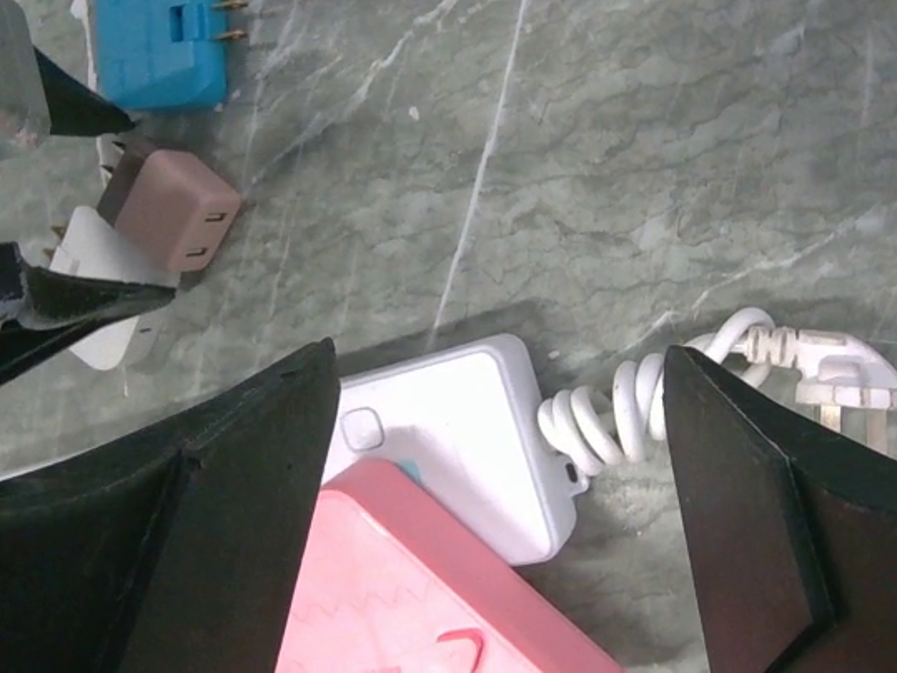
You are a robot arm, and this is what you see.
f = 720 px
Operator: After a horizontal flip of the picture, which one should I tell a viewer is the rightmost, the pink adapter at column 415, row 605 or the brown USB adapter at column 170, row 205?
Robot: The brown USB adapter
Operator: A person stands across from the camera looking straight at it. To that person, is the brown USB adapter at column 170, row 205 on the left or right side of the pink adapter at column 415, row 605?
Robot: Right
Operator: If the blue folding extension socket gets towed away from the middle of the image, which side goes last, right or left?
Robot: Right
